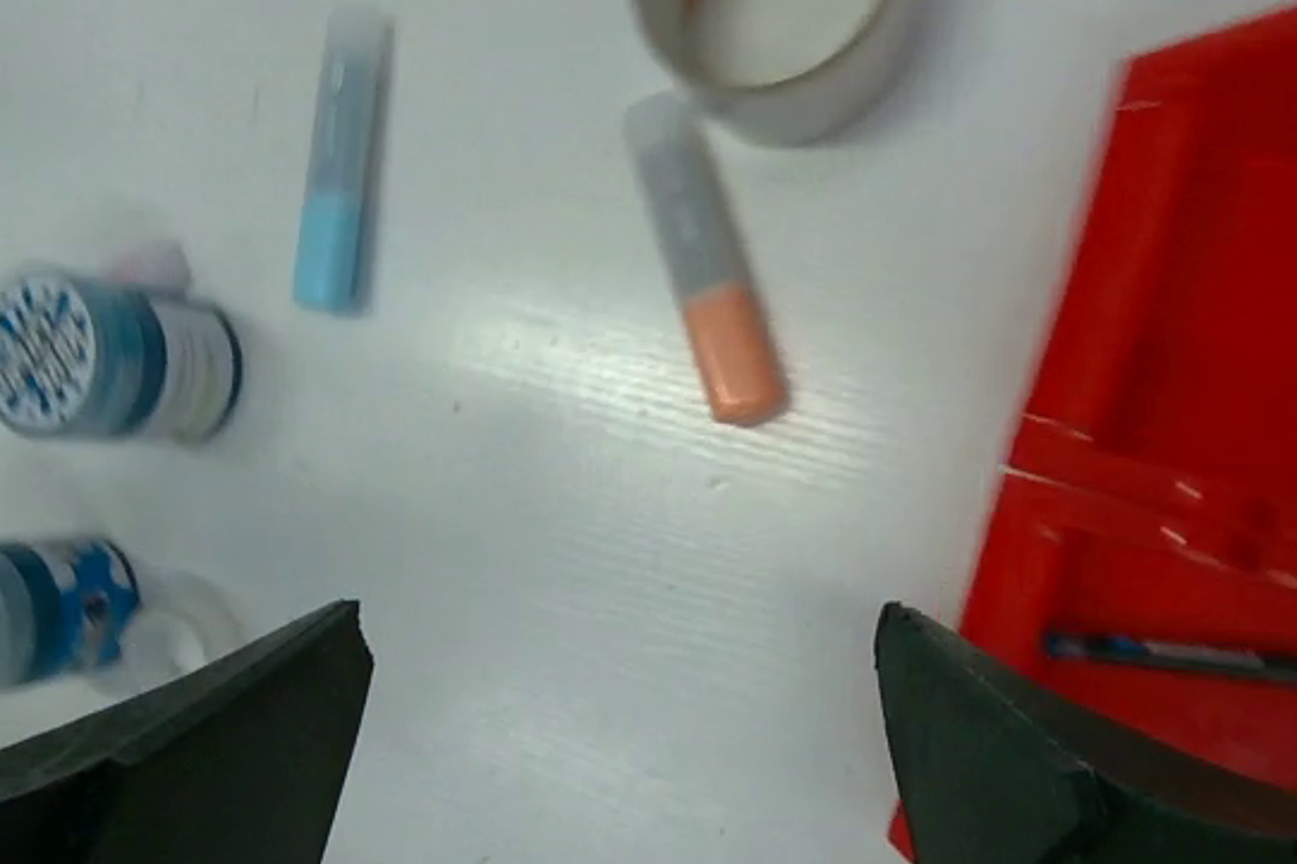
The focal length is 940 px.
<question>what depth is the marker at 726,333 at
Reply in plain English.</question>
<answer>The marker at 726,333 appears at a camera distance of 0.315 m.</answer>
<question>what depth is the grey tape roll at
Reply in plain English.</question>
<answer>The grey tape roll appears at a camera distance of 0.293 m.</answer>
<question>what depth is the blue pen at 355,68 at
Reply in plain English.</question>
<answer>The blue pen at 355,68 appears at a camera distance of 0.367 m.</answer>
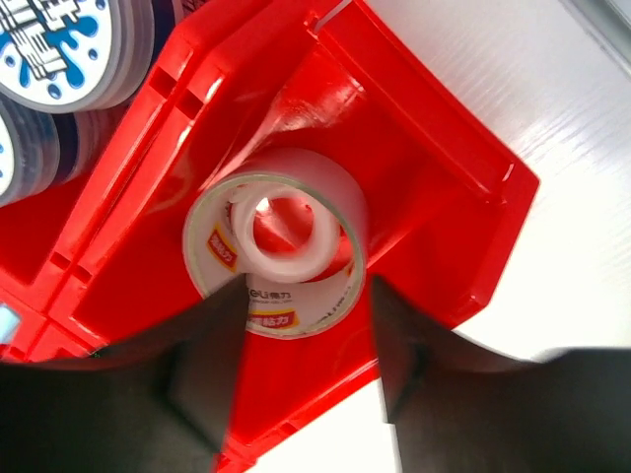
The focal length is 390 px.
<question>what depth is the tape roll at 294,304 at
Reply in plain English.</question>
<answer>The tape roll at 294,304 appears at a camera distance of 0.199 m.</answer>
